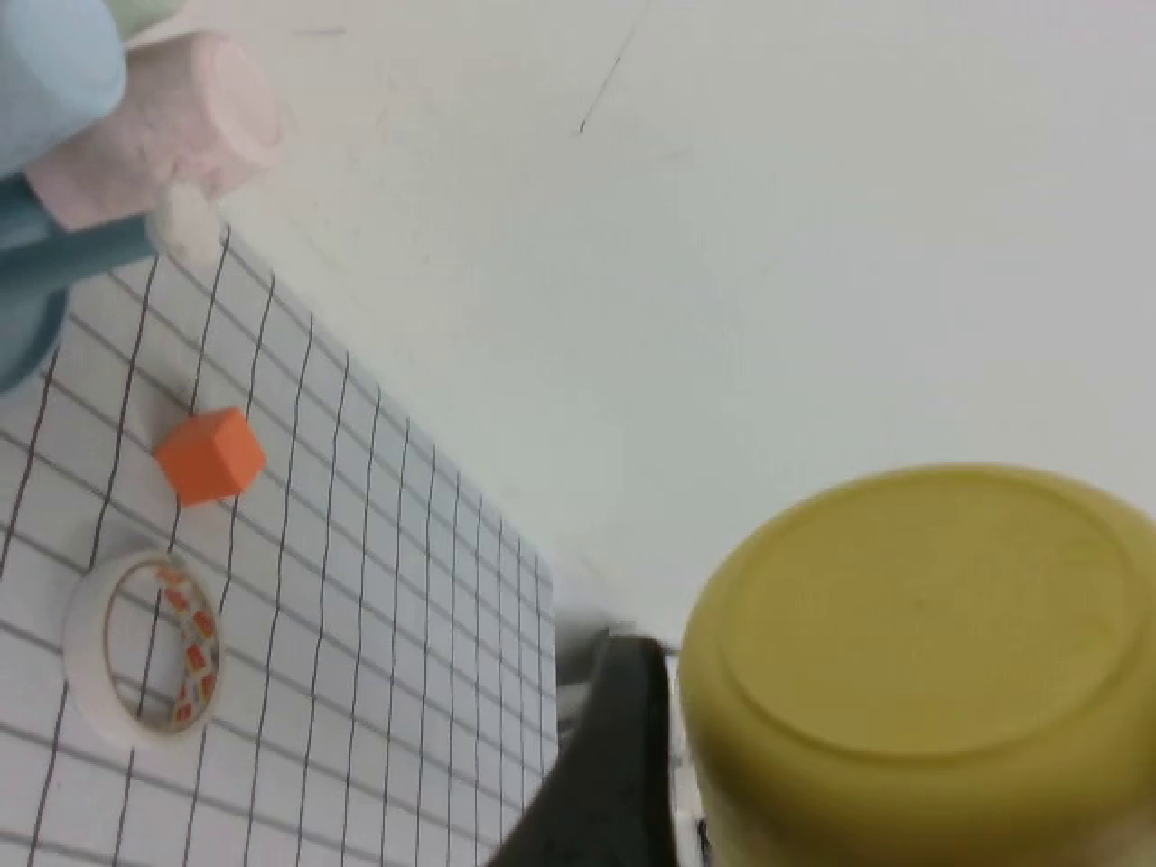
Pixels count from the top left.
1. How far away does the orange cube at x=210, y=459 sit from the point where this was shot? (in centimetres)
55.8cm, roughly.
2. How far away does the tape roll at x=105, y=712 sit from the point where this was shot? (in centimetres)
47.5cm, roughly.
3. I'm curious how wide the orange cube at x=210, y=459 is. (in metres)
About 0.047m across.
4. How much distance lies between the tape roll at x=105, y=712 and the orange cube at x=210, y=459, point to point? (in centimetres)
They're about 13.7cm apart.
